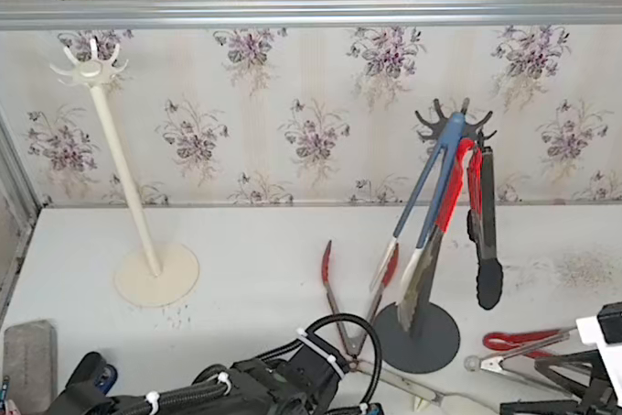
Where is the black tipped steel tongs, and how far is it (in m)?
(483, 225), 0.804 m
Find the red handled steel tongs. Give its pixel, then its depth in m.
(423, 262), 0.842 m
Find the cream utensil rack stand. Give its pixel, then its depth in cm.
(153, 276), 112.0 cm
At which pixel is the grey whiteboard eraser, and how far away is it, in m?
(30, 361), 0.983 m
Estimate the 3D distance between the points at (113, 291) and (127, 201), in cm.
19.2
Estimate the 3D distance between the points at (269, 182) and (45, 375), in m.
0.510
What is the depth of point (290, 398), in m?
0.670
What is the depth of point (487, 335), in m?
1.038
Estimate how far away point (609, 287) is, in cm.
112.2
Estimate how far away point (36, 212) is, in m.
1.235
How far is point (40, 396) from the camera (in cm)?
95.2
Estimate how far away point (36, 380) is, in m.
0.968
